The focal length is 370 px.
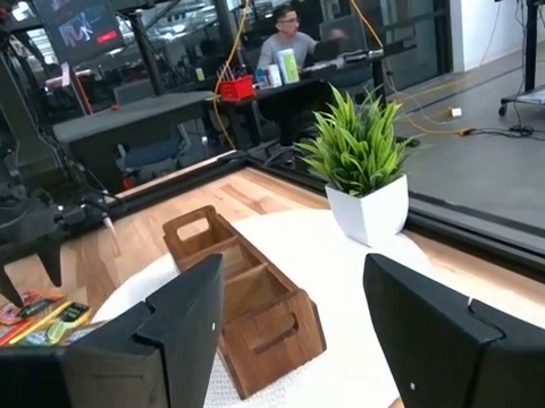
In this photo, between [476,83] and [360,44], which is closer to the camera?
[360,44]

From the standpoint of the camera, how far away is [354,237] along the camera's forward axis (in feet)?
1.42

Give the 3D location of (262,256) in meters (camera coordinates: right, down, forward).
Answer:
(-0.009, 0.052, 0.359)

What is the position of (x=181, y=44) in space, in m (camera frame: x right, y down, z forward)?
(-0.834, -1.455, 3.319)

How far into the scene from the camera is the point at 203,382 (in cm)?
8.3

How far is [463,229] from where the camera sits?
14.85 inches

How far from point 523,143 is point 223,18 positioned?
104.83 inches

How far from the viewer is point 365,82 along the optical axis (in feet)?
11.32

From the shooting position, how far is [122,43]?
1023 millimetres

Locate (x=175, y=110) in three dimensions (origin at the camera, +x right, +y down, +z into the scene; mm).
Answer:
(-252, -243, 947)

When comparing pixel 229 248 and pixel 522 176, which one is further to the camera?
pixel 522 176

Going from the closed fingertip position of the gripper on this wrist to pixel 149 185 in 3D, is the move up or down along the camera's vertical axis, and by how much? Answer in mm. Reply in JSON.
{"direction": "up", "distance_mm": 61}

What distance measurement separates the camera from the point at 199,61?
3.39 metres

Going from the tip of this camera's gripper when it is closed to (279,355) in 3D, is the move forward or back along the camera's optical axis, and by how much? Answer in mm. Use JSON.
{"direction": "forward", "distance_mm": 160}

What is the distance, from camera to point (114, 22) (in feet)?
3.34

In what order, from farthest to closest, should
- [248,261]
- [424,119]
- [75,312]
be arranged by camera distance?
[424,119] > [75,312] > [248,261]

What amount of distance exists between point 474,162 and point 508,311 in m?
2.68

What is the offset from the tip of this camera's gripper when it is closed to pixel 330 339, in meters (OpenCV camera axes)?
(0.041, 0.095, 0.199)

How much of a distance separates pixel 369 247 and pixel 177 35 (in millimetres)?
3418

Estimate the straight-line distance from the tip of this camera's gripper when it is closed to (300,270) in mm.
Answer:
308

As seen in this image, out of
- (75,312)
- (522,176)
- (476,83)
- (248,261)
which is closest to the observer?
(248,261)

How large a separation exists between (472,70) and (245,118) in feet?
13.06

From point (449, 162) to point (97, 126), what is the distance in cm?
253.3

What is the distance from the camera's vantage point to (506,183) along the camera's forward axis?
2267 mm

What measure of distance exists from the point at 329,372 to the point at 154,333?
25.3 centimetres

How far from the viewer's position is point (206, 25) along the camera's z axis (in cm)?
329.8

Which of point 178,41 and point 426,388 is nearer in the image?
point 426,388
